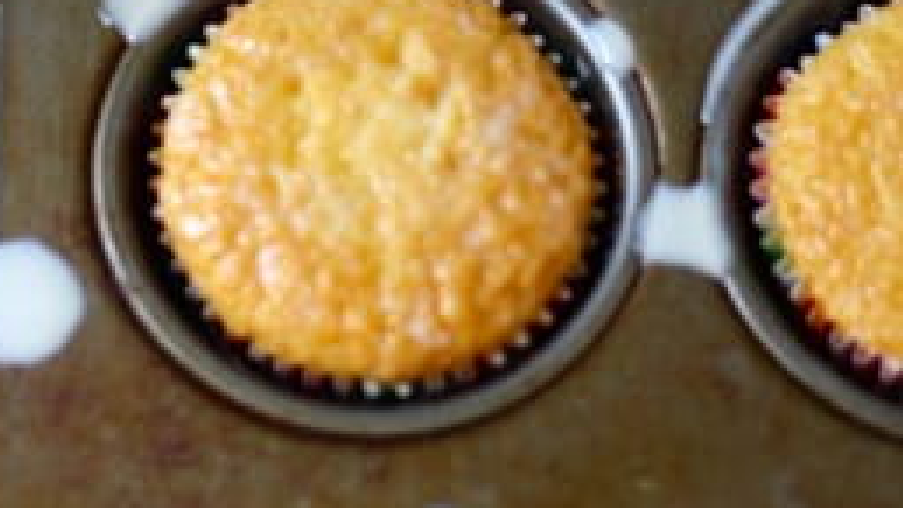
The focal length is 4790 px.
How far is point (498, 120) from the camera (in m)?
0.628
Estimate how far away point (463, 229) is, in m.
0.622
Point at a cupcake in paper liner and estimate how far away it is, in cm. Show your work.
Pixel: (376, 180)
Endpoints: (176, 71), (575, 292)
Size in pixels = sqrt((575 - 176)**2 + (292 - 71)**2) = 456 px
Actual size ~ 6.0 cm
Distance = focal length * actual size / size in pixels = 4790 * 6.0 / 456 = 63.0 cm
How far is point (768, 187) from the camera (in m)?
0.628
